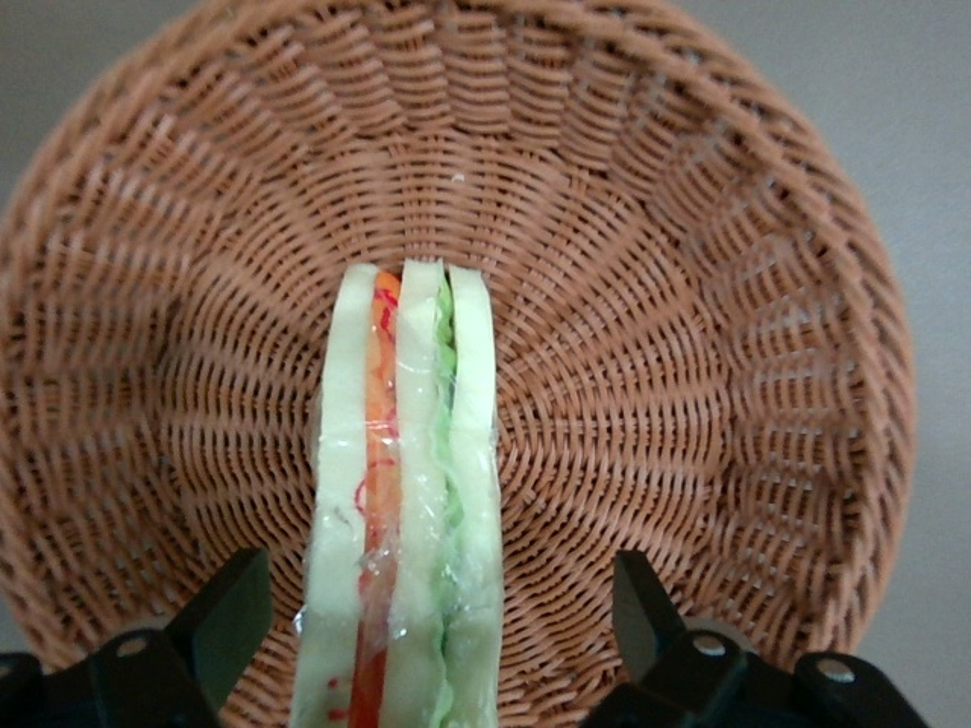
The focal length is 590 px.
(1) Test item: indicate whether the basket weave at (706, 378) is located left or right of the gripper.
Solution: right
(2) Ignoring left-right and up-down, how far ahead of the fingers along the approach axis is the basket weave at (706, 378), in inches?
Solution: 2.4
